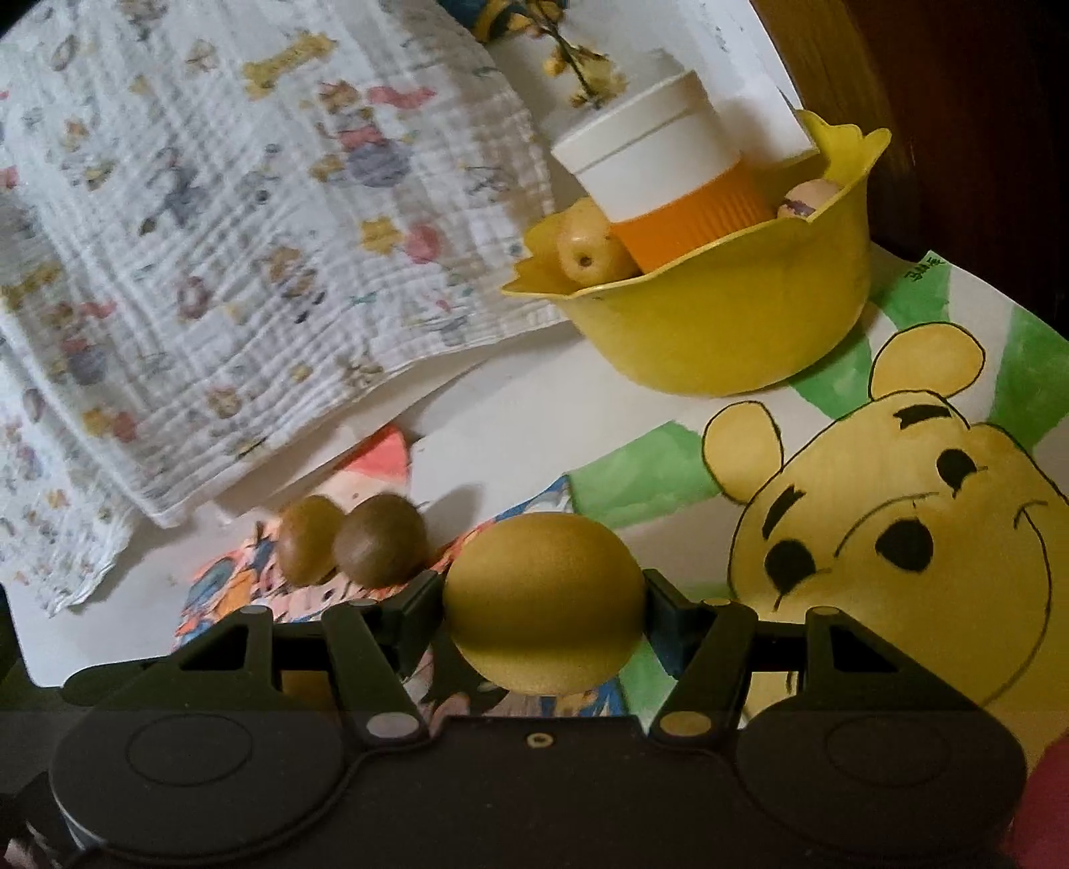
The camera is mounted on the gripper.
Destination is the printed white cloth at pixel (234, 233). Moving the Winnie-the-Pooh drawing there: closer to the camera or farther from the camera?

Farther.

Getting the yellow bowl at pixel (729, 327) to the round yellow-green fruit at pixel (545, 601) means moving it which way on screen, right or left?

Left.

I need to know whether the round yellow-green fruit at pixel (545, 601) is too wide for fingers that open to 3 cm. Is it?

Yes.

